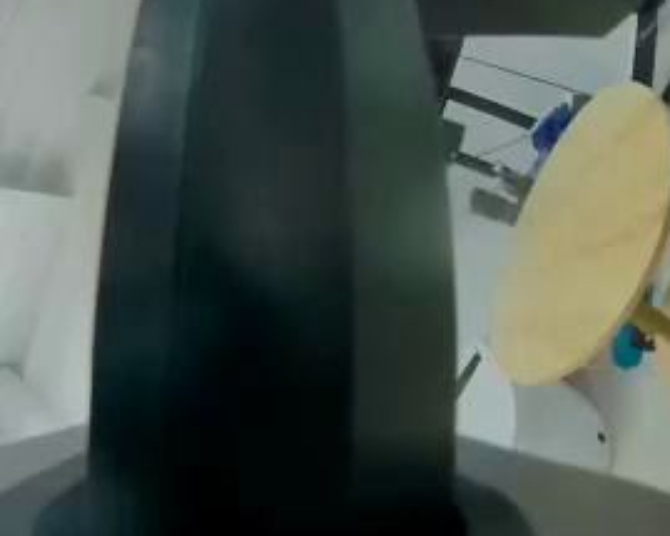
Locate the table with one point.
(589, 225)

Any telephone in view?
no

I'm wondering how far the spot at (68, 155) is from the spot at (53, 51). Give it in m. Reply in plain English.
Straight line: 0.61 meters.

